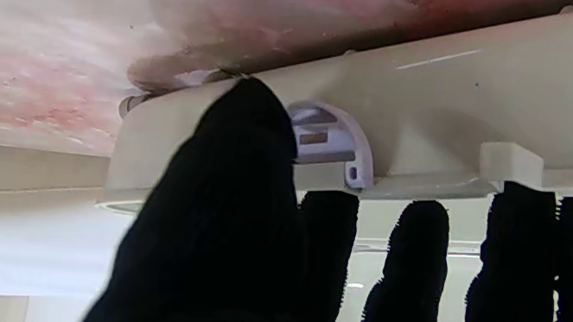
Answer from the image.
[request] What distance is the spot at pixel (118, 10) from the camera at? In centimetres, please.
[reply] 18.7
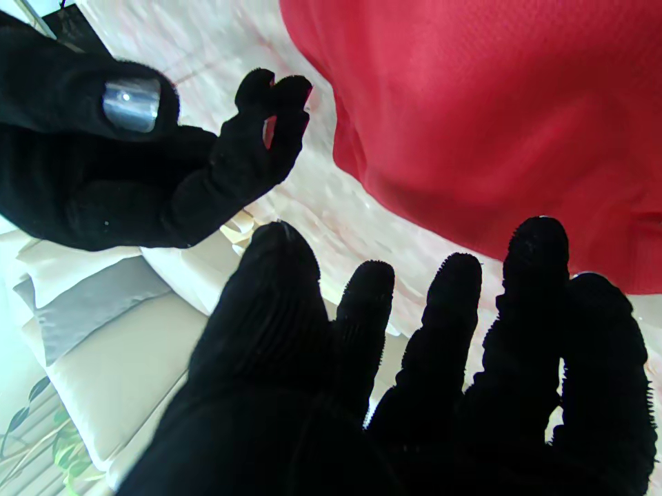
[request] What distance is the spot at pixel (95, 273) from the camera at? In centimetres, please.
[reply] 76.2
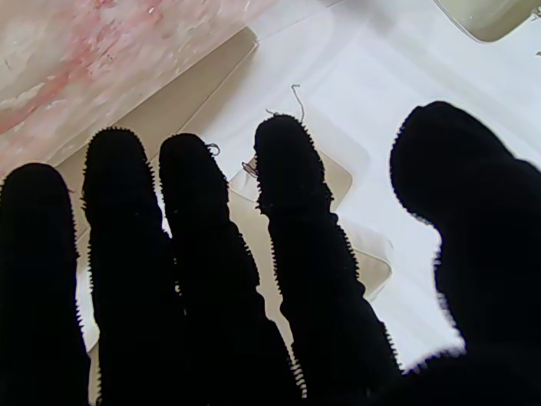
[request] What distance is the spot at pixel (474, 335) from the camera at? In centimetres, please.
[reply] 6.6
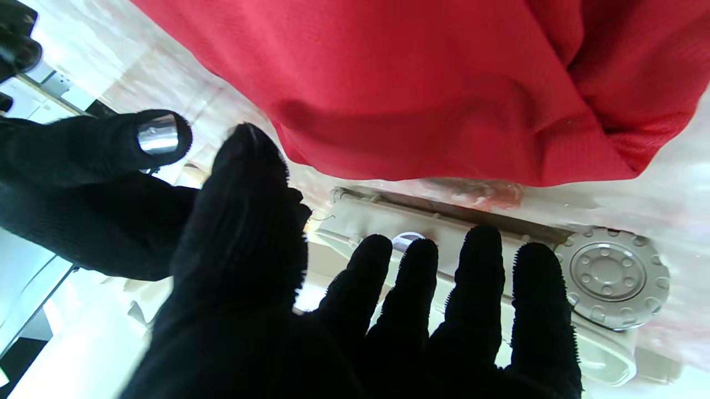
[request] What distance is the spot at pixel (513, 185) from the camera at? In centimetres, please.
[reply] 18.9
